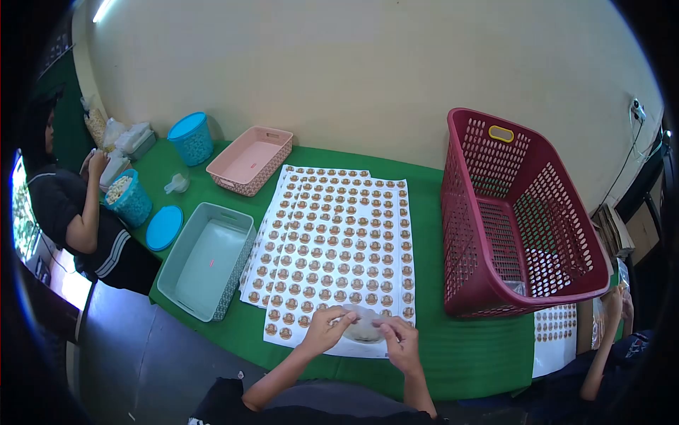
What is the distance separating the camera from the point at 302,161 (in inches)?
32.07

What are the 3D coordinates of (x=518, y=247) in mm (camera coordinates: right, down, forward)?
(598, 143, 564)

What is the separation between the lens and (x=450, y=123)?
0.49 m

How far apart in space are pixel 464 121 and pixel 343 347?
27.55 inches

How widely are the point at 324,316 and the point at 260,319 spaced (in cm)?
25.4

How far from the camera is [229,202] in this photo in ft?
2.25

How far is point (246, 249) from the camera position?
0.55 meters

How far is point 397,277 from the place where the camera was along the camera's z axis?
0.54 m

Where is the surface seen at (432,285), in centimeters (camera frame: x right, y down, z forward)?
(23.2, 21.1, 51.7)

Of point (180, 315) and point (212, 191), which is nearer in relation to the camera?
point (180, 315)

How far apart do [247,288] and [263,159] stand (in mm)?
520

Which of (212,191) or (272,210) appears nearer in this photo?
(272,210)

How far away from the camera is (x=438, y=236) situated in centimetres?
60.4

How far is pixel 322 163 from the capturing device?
812mm

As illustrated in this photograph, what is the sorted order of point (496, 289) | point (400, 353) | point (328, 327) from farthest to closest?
1. point (328, 327)
2. point (400, 353)
3. point (496, 289)

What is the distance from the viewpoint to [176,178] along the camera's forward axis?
68.9 centimetres

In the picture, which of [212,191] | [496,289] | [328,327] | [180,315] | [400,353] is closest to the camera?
[496,289]

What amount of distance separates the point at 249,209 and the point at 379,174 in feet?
1.53

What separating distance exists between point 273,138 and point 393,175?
52.7cm

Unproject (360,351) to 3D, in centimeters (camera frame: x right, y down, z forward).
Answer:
(3.5, 33.9, 42.2)

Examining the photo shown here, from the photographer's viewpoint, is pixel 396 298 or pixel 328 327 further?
pixel 396 298

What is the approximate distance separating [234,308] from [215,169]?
19.76 inches

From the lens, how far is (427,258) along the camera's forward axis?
22.26 inches
